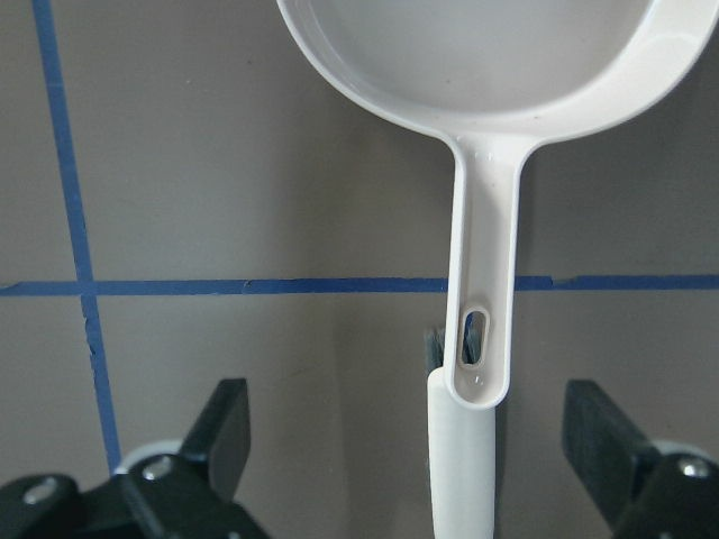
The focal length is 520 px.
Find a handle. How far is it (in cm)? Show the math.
Position in the image: (461, 431)
Endpoints: (429, 453), (494, 453)
Apparent span = 494 - 429 = 65 px
Physical span: about 3.9 cm
Depth = focal length * physical span / apparent span = 520 * 3.9 / 65 = 31.2 cm
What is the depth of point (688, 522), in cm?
8.3
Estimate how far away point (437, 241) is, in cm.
33.5
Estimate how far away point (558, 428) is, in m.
0.362
